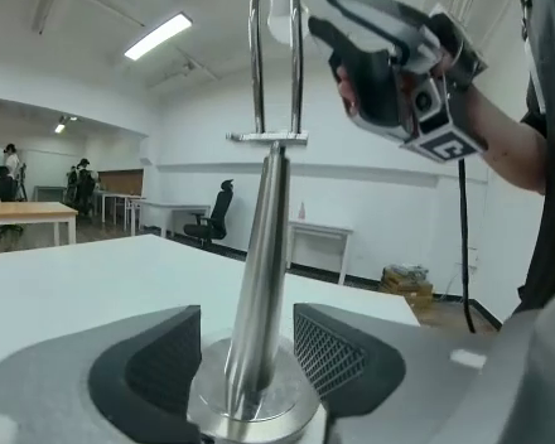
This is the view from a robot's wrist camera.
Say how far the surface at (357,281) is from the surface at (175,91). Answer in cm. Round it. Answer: 462
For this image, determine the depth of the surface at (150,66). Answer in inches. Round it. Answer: 91
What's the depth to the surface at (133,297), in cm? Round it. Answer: 30
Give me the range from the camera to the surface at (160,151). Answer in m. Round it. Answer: 3.24
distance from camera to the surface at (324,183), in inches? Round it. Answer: 95
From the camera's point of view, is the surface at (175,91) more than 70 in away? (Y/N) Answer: Y.
